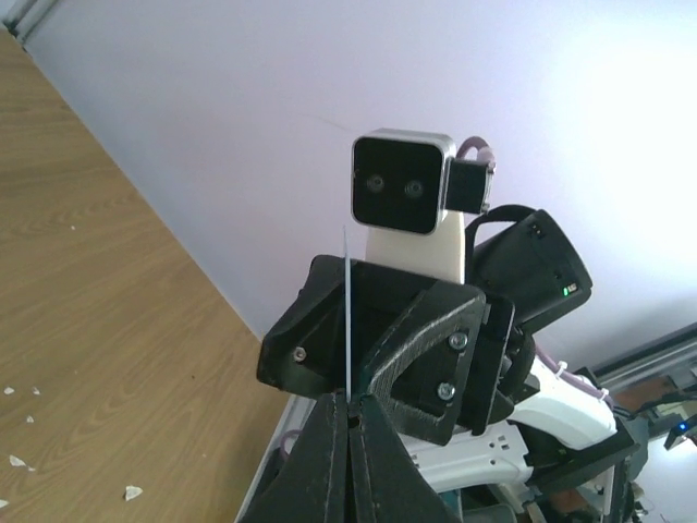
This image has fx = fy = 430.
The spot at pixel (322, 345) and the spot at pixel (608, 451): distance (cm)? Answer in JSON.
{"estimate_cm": 40.4}
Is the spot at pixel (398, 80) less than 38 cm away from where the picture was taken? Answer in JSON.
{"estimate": false}
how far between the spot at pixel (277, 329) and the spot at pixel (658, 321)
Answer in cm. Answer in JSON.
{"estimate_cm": 76.0}
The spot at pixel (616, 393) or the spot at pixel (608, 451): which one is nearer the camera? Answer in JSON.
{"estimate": "spot at pixel (608, 451)"}
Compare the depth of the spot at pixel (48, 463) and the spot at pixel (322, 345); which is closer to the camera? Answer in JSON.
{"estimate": "spot at pixel (322, 345)"}
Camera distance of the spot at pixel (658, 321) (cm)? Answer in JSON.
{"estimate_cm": 68.3}
